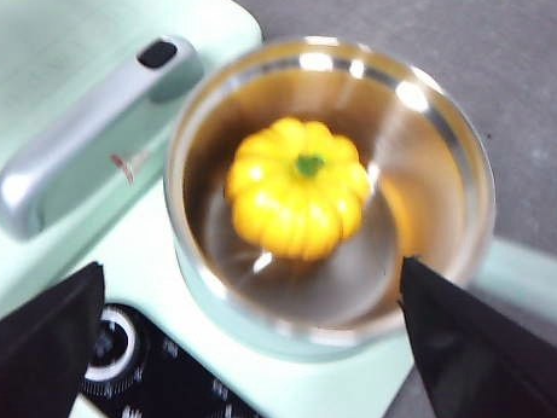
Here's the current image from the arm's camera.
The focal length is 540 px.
Looking at the image, how far left or right of the fingertips is the pumpkin?
1) 2.5 cm to the right
2) 2.5 cm to the left
Answer: 1)
In this wrist-cam shot, is the handle on the left or the right side of the fingers?
1) right
2) left
Answer: 2)
How much further along its pointing direction must the tool tip go to reach the level of the handle?
1) 15.3 cm
2) 31.5 cm
Answer: 1)
